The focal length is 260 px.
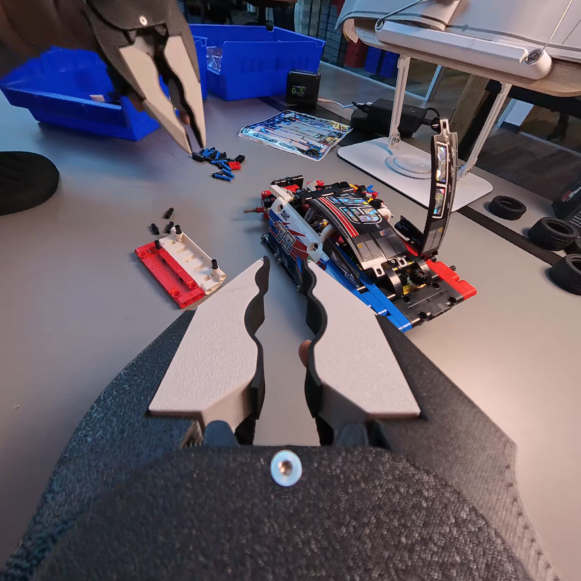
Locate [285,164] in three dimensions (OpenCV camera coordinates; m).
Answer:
(-0.009, -0.205, 0.416)

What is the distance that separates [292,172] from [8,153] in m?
0.370

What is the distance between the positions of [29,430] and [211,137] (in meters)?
0.469

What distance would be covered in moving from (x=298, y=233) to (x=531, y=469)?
235 mm

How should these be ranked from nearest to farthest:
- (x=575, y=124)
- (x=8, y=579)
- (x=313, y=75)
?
(x=8, y=579), (x=313, y=75), (x=575, y=124)

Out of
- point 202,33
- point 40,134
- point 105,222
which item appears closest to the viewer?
point 105,222

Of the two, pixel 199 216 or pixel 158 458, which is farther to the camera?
pixel 199 216

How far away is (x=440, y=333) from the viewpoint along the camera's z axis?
235 millimetres

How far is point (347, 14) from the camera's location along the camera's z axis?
0.371 m

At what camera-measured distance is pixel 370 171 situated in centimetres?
41.6

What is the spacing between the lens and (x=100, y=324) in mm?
210

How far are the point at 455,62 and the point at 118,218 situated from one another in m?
0.434

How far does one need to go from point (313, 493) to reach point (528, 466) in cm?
21.2

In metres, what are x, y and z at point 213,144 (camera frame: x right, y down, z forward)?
(-0.133, -0.252, 0.439)

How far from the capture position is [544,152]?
2.518 m

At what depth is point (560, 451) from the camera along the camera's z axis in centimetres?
18.2

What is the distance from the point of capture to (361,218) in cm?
21.6

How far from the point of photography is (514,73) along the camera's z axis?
269mm

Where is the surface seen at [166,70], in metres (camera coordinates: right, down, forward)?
(-0.133, -0.237, 0.273)

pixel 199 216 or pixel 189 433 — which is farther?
pixel 199 216

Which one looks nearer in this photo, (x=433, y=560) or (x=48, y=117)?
(x=433, y=560)

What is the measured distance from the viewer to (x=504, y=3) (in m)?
0.259

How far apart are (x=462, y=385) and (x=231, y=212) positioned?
0.961ft
